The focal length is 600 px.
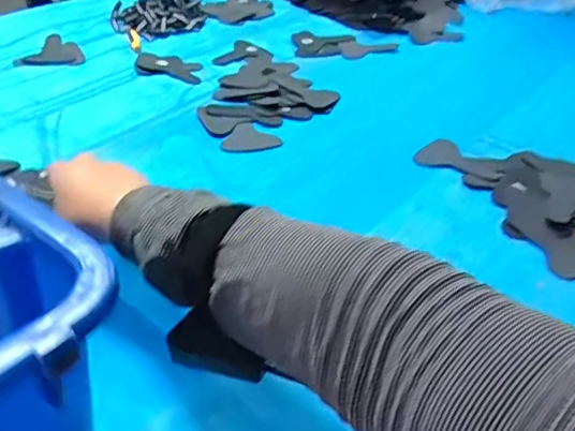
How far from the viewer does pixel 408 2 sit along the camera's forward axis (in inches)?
44.37

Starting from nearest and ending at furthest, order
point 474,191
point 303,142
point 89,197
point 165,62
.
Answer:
point 89,197
point 474,191
point 303,142
point 165,62

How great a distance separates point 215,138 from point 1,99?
1.006ft

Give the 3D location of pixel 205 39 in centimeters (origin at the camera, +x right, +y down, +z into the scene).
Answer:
(-14.0, -30.1, 102.0)

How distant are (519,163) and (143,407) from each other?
53.5 cm

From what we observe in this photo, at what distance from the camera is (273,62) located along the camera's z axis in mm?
952

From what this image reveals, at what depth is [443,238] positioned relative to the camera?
0.618 m

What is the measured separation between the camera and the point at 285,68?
0.938m

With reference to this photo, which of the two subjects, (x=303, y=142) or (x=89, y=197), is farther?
(x=303, y=142)

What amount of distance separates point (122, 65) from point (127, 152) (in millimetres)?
261

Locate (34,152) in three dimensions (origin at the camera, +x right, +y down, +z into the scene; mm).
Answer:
(-296, -74, 700)

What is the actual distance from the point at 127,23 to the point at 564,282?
2.645 feet

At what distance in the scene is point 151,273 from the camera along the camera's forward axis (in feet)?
1.277

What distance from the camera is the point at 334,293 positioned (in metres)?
0.311

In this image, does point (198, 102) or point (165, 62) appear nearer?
point (198, 102)

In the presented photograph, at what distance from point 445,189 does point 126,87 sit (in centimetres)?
46.8

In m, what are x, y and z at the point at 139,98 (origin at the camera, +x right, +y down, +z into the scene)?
(-0.205, -0.163, 0.832)

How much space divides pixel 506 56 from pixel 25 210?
2.953ft

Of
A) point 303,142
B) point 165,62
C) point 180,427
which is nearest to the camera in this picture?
point 180,427

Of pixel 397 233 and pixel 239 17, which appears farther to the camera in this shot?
pixel 239 17

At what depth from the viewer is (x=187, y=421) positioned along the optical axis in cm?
42.6

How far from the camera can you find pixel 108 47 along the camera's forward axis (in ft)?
3.142

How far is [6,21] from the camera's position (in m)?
1.028
